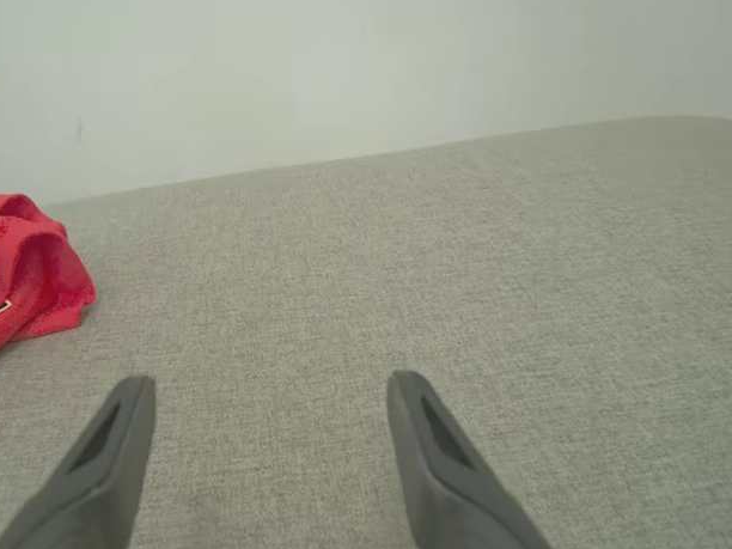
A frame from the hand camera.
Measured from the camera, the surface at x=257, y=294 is 23.5 centimeters away.
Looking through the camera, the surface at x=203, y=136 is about 53.8 centimeters away.
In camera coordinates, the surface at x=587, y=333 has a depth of 21.1 centimeters.
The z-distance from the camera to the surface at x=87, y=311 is 23.0 centimeters.
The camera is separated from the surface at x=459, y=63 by 55.2 centimeters.
